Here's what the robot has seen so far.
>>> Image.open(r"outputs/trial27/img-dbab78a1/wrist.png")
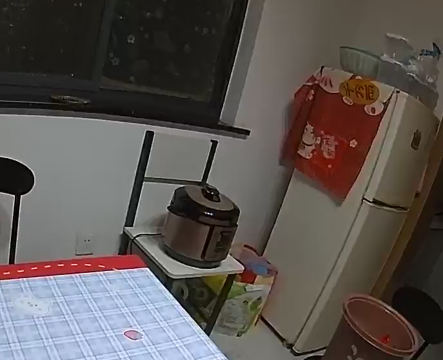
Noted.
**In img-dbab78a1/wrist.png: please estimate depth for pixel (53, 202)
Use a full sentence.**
Pixel (53, 202) appears at a camera distance of 4.7ft.

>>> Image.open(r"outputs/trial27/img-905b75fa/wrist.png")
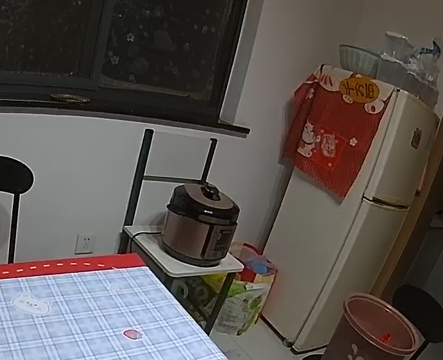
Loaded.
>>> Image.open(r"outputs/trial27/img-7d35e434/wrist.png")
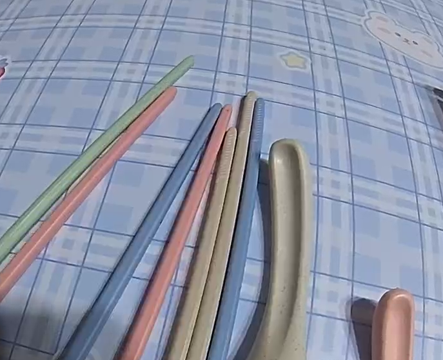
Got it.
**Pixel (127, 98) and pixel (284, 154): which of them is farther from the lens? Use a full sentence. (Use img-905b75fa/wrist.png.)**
Between pixel (127, 98) and pixel (284, 154), the one lying at greater depth is pixel (284, 154).

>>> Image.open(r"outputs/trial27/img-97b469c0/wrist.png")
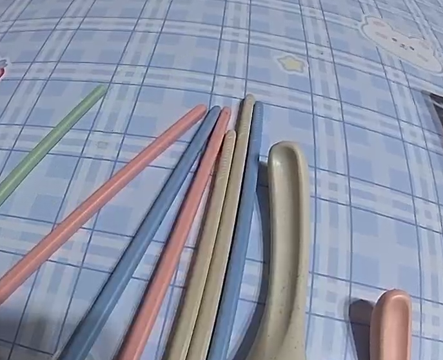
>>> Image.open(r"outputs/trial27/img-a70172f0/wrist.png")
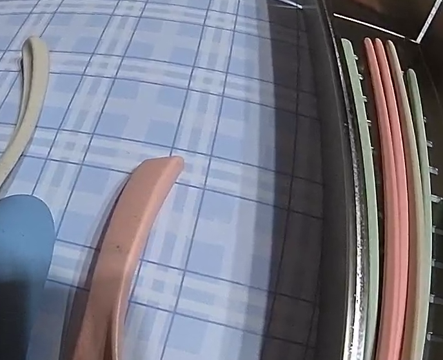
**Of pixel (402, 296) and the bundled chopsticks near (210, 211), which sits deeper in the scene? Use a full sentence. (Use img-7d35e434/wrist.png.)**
Between pixel (402, 296) and the bundled chopsticks near (210, 211), the greater distance from the camera belongs to the bundled chopsticks near (210, 211).

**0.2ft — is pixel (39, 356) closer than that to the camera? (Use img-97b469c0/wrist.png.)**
no

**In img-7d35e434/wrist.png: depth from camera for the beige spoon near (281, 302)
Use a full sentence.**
The range from the camera to the beige spoon near (281, 302) is 0.4ft.

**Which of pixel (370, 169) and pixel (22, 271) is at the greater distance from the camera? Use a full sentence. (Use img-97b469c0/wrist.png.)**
Of the pair pixel (370, 169) and pixel (22, 271), the one farther out is pixel (370, 169).

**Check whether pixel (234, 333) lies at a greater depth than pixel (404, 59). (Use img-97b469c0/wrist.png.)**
no

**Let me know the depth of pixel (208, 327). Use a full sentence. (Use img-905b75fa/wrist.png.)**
Along the camera's viewing axis, pixel (208, 327) is 5.7ft out.

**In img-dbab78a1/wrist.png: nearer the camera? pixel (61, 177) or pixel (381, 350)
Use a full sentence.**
Of pixel (61, 177) and pixel (381, 350), nearest the camera position is pixel (381, 350).

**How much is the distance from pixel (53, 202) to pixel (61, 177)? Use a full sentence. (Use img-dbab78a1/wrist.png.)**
The straight-line distance between pixel (53, 202) and pixel (61, 177) is 0.3ft.

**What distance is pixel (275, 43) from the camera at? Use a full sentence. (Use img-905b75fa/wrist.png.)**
The depth of pixel (275, 43) is 6.1ft.

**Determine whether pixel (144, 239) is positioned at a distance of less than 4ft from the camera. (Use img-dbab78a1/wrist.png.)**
no

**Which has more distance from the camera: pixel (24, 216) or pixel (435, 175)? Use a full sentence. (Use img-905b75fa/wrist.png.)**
For pixel (435, 175) versus pixel (24, 216), the deeper object is pixel (435, 175).

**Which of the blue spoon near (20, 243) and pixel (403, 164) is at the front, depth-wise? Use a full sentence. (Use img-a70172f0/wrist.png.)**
From the camera's viewpoint, the closer of the blue spoon near (20, 243) and pixel (403, 164) is the blue spoon near (20, 243).

